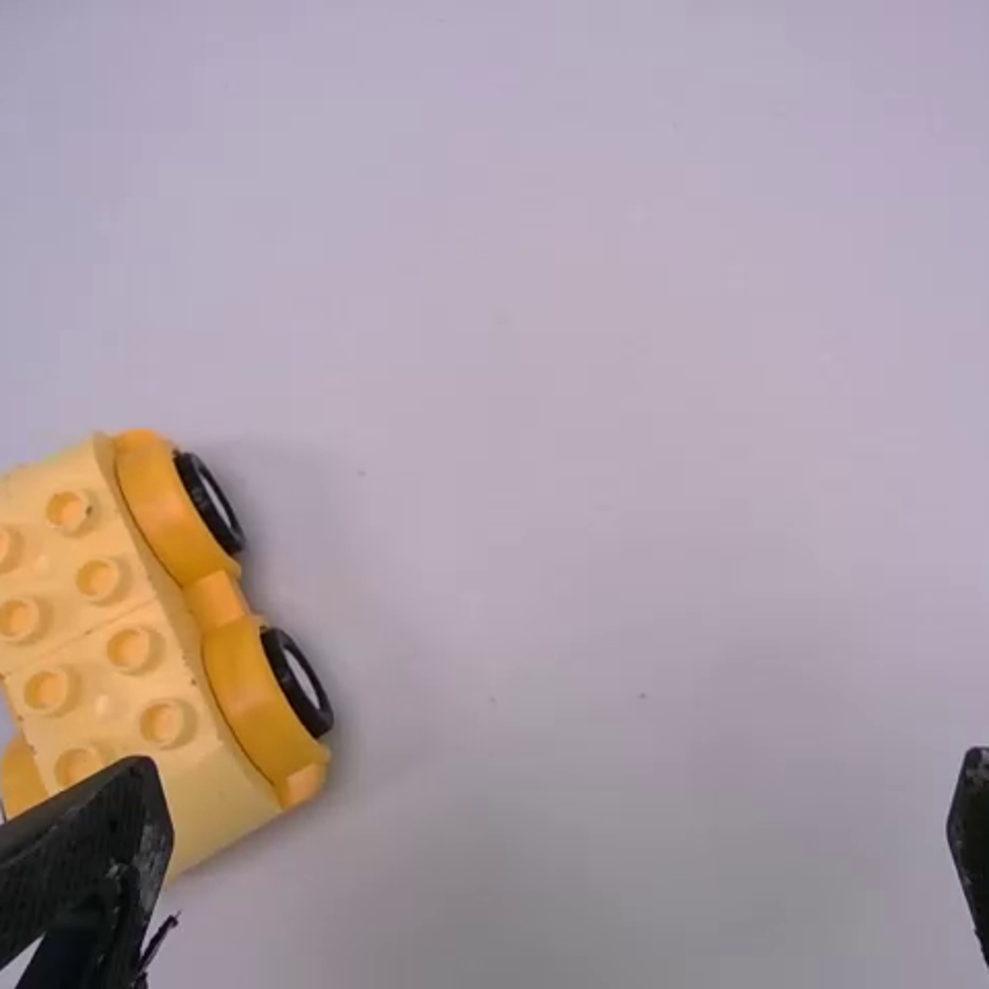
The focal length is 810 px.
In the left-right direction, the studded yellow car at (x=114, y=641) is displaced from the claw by 3.4 in to the left.
